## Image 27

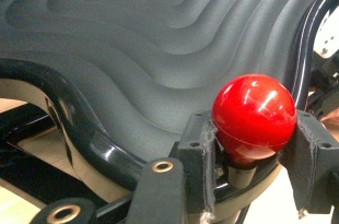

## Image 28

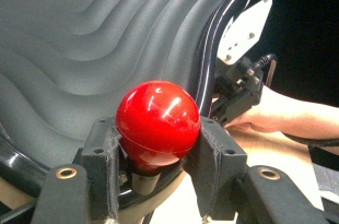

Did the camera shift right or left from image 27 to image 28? right
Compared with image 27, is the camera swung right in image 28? yes
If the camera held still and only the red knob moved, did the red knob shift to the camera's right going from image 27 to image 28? no
